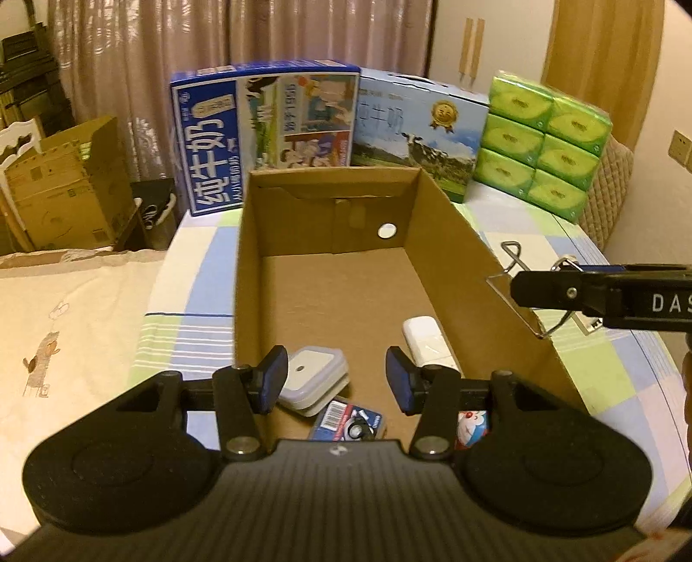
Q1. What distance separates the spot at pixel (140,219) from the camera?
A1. 1154 mm

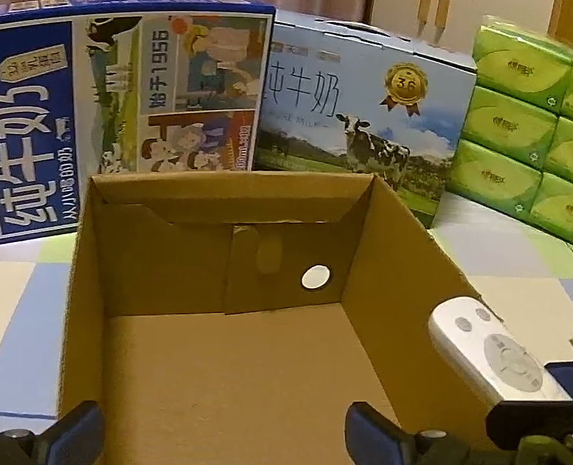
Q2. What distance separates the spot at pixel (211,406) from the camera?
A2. 316 mm

